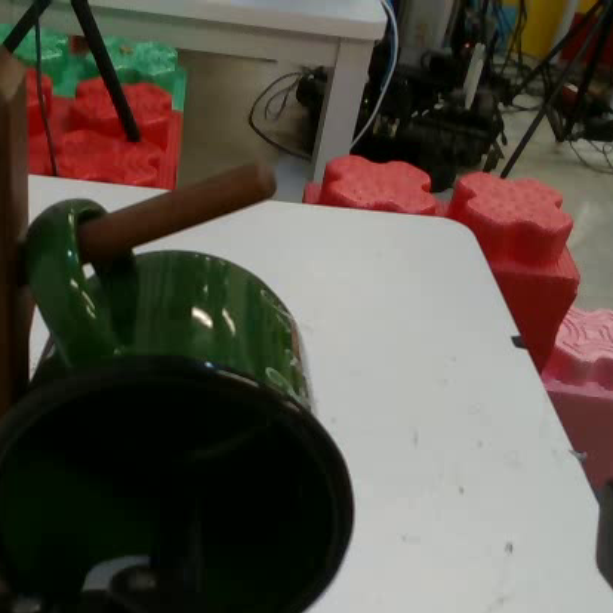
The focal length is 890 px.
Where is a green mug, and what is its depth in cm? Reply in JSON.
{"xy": [163, 437], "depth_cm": 28.8}
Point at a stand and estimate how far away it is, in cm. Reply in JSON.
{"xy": [601, 28], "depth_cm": 226.1}
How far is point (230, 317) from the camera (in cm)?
21.6
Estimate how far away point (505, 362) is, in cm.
68.0
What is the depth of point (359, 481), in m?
0.561
